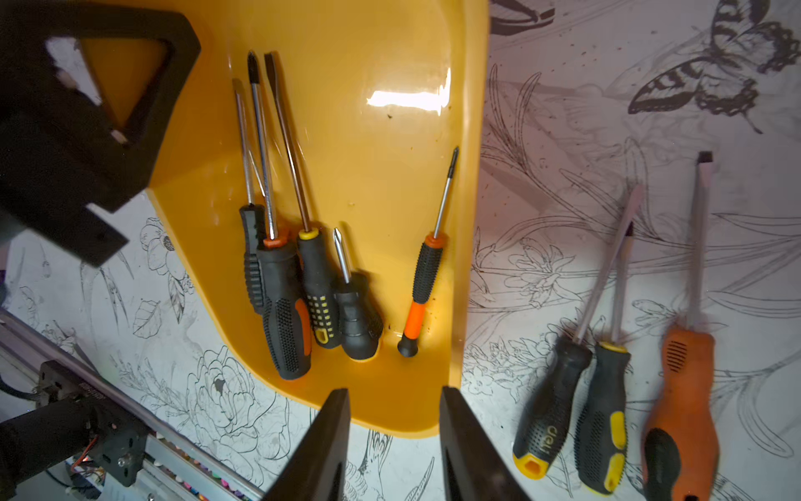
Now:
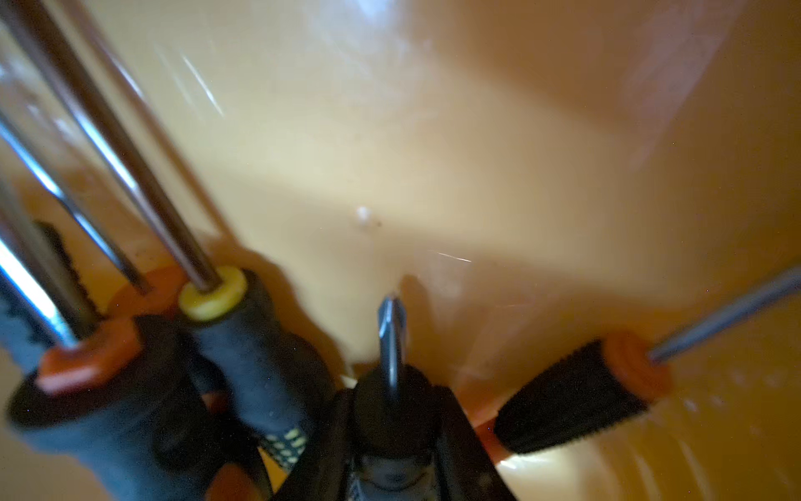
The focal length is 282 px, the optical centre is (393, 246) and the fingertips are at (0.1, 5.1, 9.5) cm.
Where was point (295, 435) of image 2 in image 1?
[323, 299]
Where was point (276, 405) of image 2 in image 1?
[320, 281]
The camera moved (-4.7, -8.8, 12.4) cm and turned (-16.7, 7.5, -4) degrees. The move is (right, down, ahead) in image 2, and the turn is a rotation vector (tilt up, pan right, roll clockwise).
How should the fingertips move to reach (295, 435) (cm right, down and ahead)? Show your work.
Match in image 1: (323, 299)
Lens distortion: small
Without the rotation = (323, 299) rotated by (16.7, -7.5, 4) degrees = (282, 210)
Parallax in y = 210 - 435 = -225 px
Pixels from centre = 210 - 246 = -36 px
Depth = (focal length × move down - pixels from centre × move ahead) / parallax = (282 × (-8.8) - (-36) × 12.4) / (-225) = (-2481.6 - (-446.4)) / (-225) = -2035.2 / (-225) = 9.0 cm
Right of the camera ≈ -3.2 cm
Down from the camera ≈ 5.7 cm
From the fingertips = (right, down, depth) - fingertips = (-3.2, 5.7, 9.0) - (0.1, 5.1, 9.5) = (-3.3, 0.6, -0.5) cm
If I closed now, would that point be between the fingertips? maybe
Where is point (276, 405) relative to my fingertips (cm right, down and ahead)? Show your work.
Match in image 1: (320, 281)
Lens distortion: small
Without the rotation = (320, 281) rotated by (16.7, -7.5, 4) degrees = (278, 191)
Parallax in y = 191 - 405 = -214 px
Pixels from centre = 191 - 246 = -55 px
Depth = (focal length × move down - pixels from centre × move ahead) / parallax = (282 × (-8.8) - (-55) × 12.4) / (-214) = (-2481.6 - (-682)) / (-214) = -1799.6 / (-214) = 8.4 cm
Right of the camera ≈ -3.5 cm
Down from the camera ≈ 4.4 cm
From the fingertips = (right, down, depth) - fingertips = (-3.5, 4.4, 8.4) - (0.1, 5.1, 9.5) = (-3.6, -0.7, -1.1) cm
If I closed now, would that point be between the fingertips? maybe
